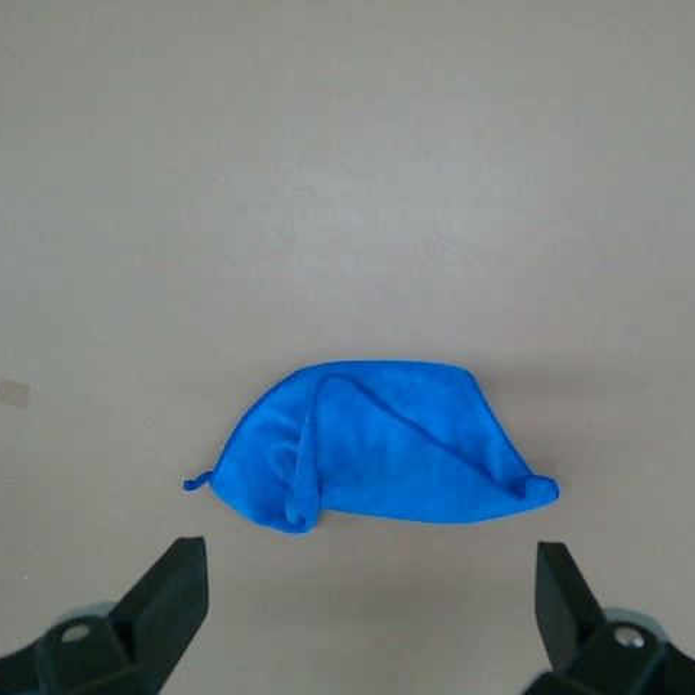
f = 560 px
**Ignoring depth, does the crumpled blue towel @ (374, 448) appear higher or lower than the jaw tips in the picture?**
higher

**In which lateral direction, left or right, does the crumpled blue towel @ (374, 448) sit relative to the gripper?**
left

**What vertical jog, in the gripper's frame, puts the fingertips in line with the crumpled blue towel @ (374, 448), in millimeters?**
82 mm down

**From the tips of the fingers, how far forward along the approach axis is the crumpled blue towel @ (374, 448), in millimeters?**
382 mm

